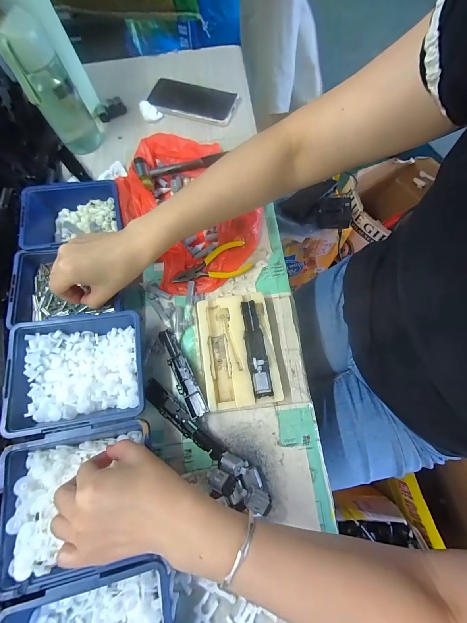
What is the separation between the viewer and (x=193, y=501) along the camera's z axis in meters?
0.208

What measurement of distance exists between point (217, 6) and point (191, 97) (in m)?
1.121

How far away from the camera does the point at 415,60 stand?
0.182 m

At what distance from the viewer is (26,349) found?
29.8 centimetres

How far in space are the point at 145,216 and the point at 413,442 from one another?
463 millimetres

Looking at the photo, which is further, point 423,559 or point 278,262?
point 278,262

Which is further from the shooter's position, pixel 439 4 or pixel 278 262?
pixel 278 262

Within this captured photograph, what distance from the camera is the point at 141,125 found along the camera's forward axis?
470 millimetres

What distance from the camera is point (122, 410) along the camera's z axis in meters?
0.286

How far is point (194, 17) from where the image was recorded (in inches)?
23.58

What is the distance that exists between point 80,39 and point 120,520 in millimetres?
2238

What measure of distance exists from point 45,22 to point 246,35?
0.778 m

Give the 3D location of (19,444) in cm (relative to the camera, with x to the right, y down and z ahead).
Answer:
(-21.3, 13.2, 26.0)

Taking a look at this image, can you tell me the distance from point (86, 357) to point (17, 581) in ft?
0.662

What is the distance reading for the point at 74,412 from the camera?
0.923 feet

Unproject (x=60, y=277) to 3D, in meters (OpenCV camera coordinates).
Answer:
(-0.178, -0.035, 0.268)

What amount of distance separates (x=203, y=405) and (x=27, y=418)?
0.611 feet

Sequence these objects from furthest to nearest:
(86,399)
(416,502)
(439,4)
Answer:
(416,502), (86,399), (439,4)

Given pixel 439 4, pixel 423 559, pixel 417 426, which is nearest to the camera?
pixel 439 4

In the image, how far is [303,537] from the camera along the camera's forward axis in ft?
0.705

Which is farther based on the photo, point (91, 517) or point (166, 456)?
point (166, 456)

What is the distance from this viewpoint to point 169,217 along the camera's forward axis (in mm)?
279

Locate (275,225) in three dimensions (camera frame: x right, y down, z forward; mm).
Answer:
(65, -132, 403)
